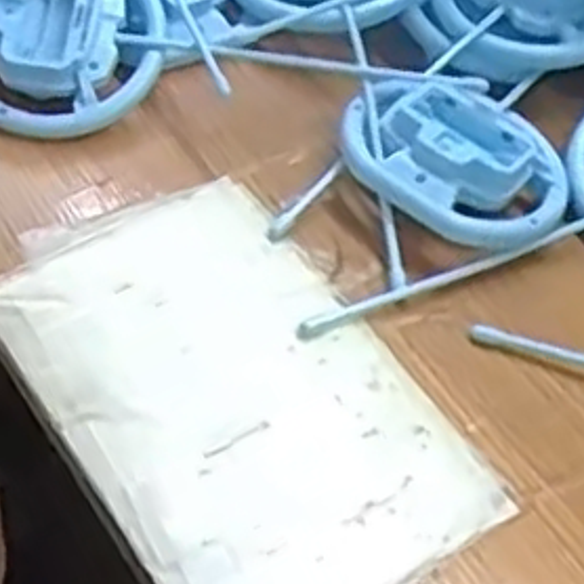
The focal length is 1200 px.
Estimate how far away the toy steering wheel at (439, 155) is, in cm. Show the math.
Edges: (352, 99), (558, 224)
Physical span ~ 10.9 cm
Span in the image = sqrt((558 - 352)**2 + (224 - 99)**2) = 241 px
Depth = focal length * physical span / span in the image = 1200 * 10.9 / 241 = 54.3 cm
